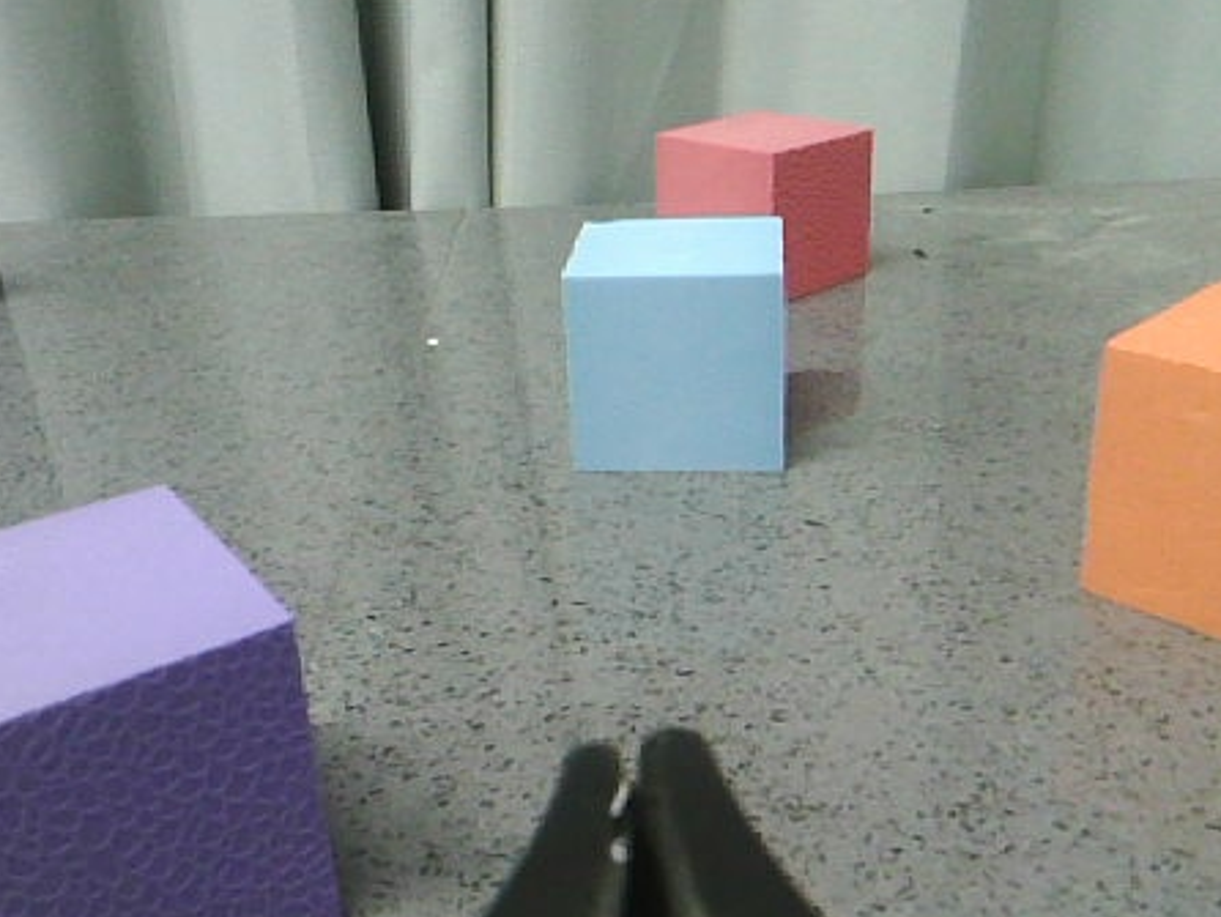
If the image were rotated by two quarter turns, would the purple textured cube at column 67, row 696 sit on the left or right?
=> right
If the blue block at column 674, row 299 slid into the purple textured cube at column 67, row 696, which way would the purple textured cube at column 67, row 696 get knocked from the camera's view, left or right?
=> left
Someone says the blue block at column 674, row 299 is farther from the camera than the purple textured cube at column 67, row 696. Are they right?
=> yes
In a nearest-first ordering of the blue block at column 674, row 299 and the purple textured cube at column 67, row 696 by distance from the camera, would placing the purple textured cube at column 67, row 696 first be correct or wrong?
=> correct
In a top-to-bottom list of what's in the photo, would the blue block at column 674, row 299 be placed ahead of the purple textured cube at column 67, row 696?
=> yes
